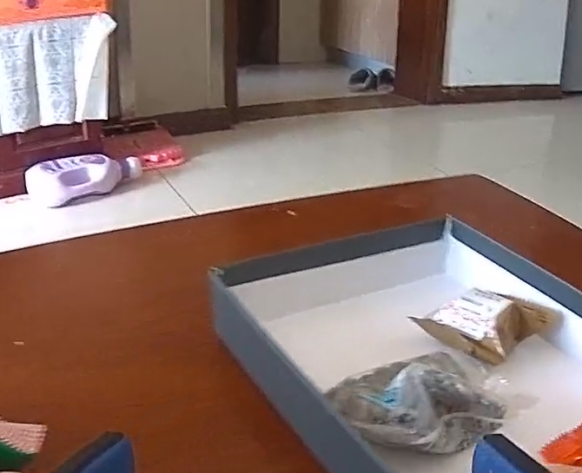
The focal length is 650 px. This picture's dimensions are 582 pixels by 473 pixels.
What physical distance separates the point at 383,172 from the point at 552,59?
170.1cm

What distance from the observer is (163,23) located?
2196 mm

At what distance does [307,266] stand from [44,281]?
0.187 m

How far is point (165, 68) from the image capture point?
2268 mm

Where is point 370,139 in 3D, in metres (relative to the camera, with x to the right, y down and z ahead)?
(0.288, -0.357, 2.352)

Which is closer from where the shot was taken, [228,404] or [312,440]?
[312,440]

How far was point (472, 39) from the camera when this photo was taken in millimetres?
2853

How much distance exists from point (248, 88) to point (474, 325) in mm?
2823

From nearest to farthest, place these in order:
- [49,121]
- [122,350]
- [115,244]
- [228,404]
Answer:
[228,404] → [122,350] → [115,244] → [49,121]

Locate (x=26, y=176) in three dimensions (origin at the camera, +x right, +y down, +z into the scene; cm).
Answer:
(-75.1, -18.0, 174.6)

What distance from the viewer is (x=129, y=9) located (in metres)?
2.119

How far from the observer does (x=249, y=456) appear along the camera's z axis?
285mm

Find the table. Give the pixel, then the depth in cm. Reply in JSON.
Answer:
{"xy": [150, 348], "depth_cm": 36.2}

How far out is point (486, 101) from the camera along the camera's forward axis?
3.005 meters

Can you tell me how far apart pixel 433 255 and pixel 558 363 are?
0.119 meters

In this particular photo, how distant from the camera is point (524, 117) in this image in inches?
109.88

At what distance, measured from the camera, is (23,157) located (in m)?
1.785
